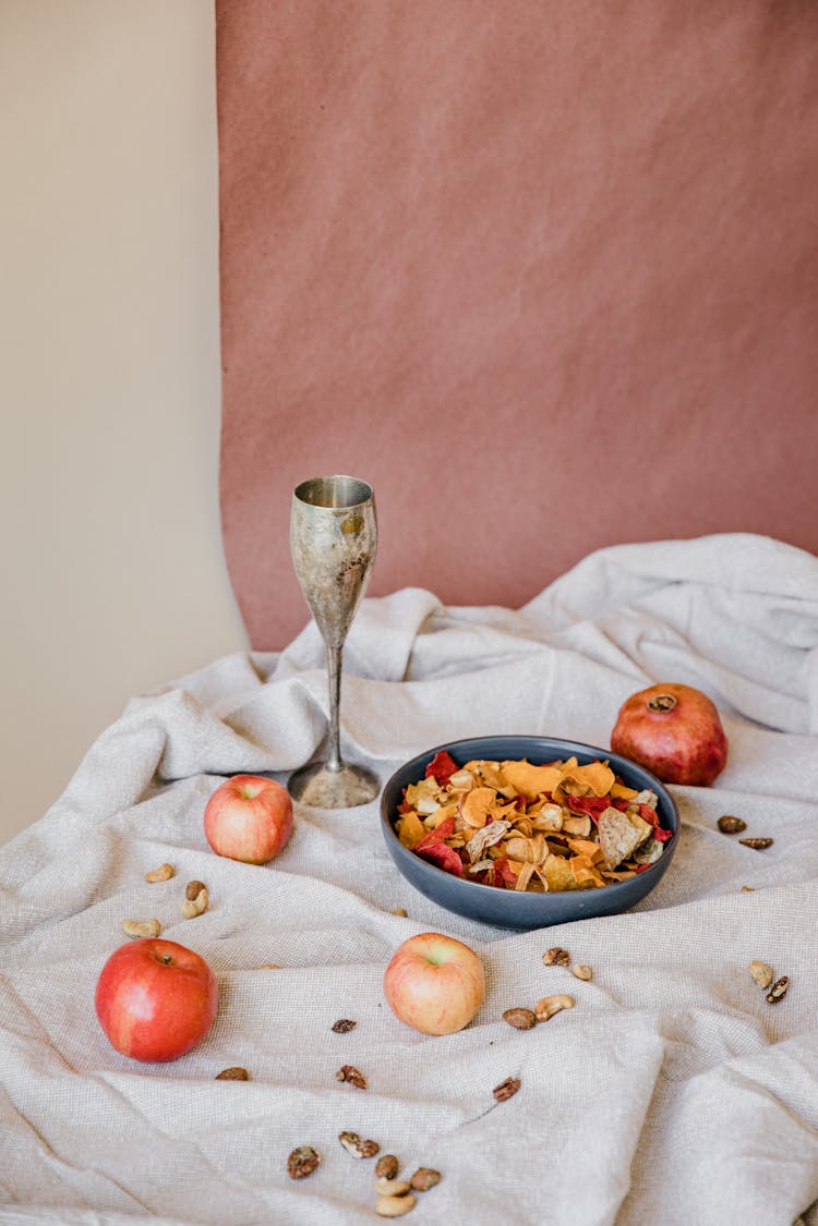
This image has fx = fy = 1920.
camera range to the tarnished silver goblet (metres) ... 1.27
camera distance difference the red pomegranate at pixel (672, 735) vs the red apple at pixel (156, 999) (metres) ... 0.25
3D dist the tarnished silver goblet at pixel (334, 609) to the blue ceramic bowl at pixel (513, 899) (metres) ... 0.24
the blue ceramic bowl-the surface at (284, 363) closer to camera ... blue ceramic bowl
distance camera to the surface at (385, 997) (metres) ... 1.11
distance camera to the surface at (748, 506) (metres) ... 1.73
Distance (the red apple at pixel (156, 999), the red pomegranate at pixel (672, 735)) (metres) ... 0.43
